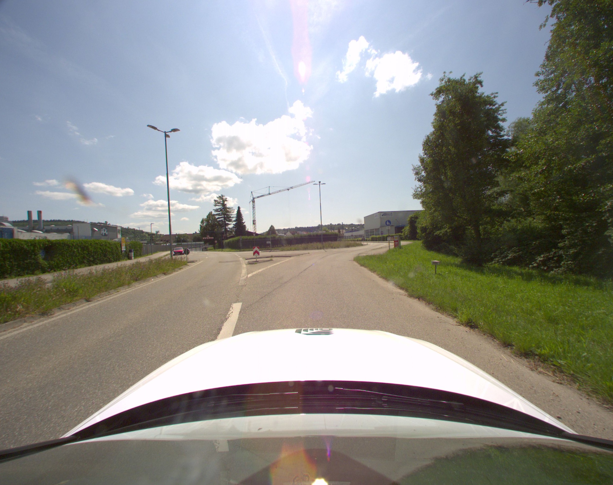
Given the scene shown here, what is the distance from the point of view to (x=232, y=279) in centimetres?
986

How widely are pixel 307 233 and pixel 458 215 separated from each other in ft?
112

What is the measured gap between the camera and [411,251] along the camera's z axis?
1933 cm

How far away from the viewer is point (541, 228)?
15.2 meters

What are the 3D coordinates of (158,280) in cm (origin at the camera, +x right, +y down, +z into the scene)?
(-709, 178, 1071)

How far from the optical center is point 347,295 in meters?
6.47

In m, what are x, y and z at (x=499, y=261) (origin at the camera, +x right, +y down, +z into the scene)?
(12.28, 1.28, 14.92)

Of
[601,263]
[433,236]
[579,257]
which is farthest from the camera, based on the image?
[433,236]

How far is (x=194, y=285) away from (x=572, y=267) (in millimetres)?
17117

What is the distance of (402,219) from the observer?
73135mm

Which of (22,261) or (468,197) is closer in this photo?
(468,197)

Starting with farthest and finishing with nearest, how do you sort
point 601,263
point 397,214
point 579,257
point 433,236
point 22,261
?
point 397,214, point 433,236, point 22,261, point 579,257, point 601,263

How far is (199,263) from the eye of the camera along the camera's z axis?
20059 millimetres

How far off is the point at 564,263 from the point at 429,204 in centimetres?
694

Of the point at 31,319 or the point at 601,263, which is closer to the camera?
the point at 31,319

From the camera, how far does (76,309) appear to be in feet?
19.1

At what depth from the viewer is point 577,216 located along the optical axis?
1064 cm

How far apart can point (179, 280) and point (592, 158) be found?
737 inches

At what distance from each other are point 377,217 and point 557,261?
64.1 meters

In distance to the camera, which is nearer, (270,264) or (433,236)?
(270,264)

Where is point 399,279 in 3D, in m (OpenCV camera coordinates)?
(2.92, 1.24, 7.53)

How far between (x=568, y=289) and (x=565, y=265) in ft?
22.8

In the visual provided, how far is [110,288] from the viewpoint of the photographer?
26.1ft
